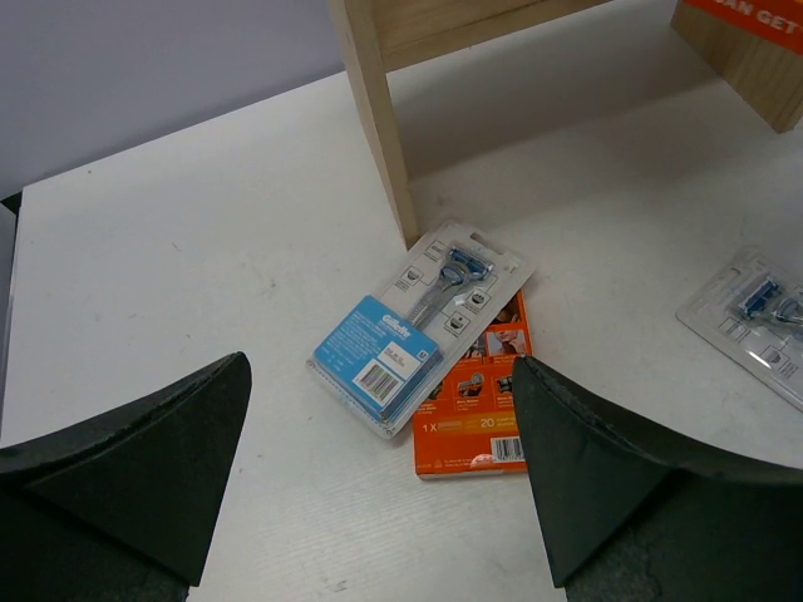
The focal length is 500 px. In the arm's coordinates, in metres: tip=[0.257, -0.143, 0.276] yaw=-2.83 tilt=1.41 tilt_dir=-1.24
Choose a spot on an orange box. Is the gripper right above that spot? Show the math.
Orange box: pixel (464, 427)
Going straight down, the gripper lands at: (445, 498)
Gap right in the picture ≈ 0.018 m
Gap up in the picture ≈ 0.047 m
Picture right, in the arm's axes = (cos(yaw), sin(yaw)) = (cos(-2.83), sin(-2.83)) = (-0.952, -0.307)
Picture up, in the arm's axes = (-sin(yaw), cos(yaw)) = (0.307, -0.952)
Move = gap right × picture right + gap up × picture up = 0.018 × (-0.952, -0.307) + 0.047 × (0.307, -0.952) = (-0.003, -0.050) m
Goal = tip + move = (0.257, -0.143) + (-0.003, -0.050) = (0.254, -0.193) m
Distance to move = √((-0.003)² + (-0.050)²) = 0.050 m
Lined up (within 0.02 m)? 0.050 ≥ 0.02, so no
